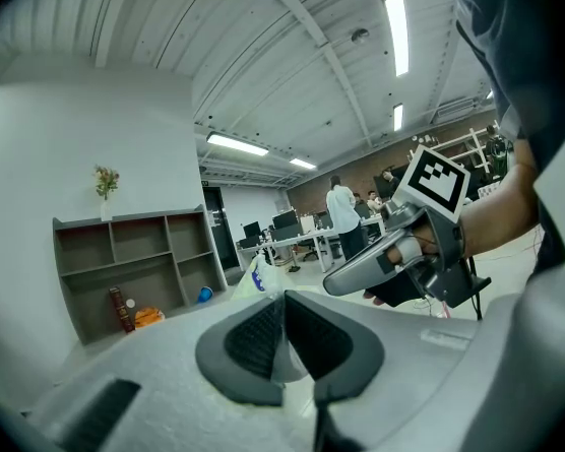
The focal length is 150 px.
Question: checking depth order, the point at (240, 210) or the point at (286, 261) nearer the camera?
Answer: The point at (286, 261)

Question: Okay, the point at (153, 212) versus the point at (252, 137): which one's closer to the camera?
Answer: The point at (153, 212)

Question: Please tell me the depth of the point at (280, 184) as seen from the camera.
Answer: 5.17 metres

